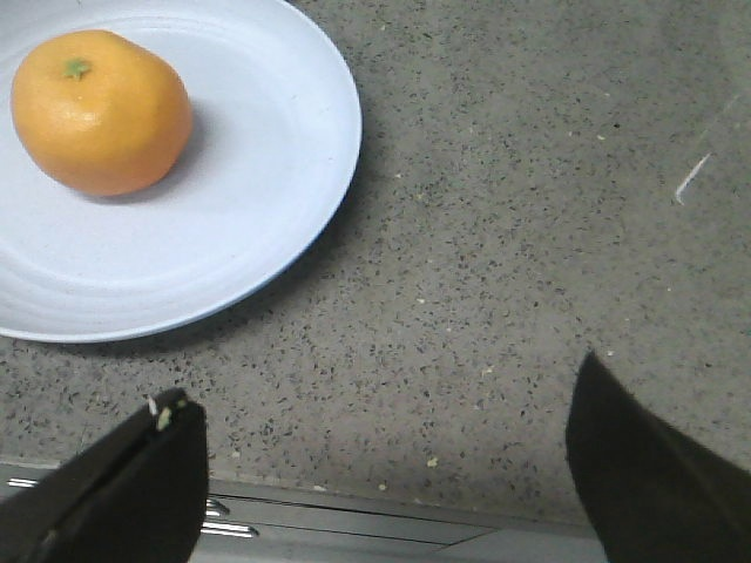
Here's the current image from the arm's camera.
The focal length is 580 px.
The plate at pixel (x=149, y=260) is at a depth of two hundred seventy-two millimetres.
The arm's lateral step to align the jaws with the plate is one hundred eight millimetres to the left.
